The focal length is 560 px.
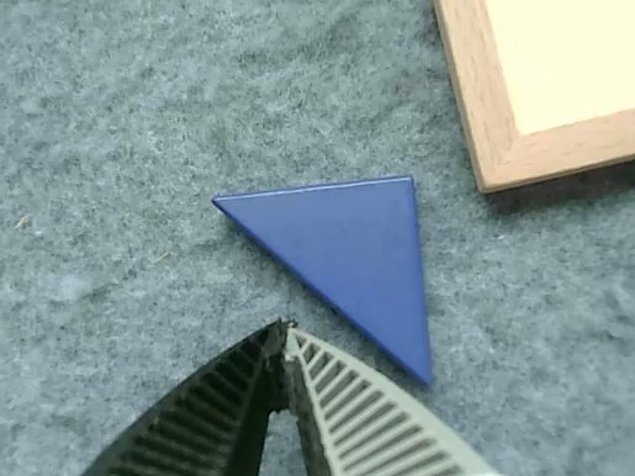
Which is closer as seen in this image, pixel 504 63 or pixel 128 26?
pixel 504 63

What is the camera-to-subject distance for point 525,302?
124 mm

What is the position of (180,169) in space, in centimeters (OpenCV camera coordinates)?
(-3.4, -1.7, 14.1)

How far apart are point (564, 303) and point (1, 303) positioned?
139 millimetres

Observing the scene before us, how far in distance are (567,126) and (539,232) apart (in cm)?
2.3

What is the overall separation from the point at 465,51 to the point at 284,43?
0.04 m

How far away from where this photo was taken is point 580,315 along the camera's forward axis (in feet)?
0.40

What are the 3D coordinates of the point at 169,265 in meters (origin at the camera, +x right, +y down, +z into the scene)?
(-0.037, 0.007, 0.139)

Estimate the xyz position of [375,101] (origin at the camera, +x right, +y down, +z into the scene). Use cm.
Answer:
(1.4, -3.2, 13.4)

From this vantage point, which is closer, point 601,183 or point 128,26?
point 601,183

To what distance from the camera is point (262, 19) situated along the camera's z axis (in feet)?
0.46

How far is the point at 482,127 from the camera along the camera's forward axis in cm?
12.1

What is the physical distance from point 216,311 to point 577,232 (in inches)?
3.36

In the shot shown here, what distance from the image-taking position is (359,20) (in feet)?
0.45

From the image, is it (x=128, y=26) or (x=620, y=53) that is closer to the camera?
(x=620, y=53)

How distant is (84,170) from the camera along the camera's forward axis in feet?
0.48

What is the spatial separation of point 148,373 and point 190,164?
53 mm

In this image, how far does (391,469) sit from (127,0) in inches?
5.16

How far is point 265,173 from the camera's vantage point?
137 mm

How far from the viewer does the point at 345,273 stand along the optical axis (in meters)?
0.12

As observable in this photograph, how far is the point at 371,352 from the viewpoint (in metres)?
0.13
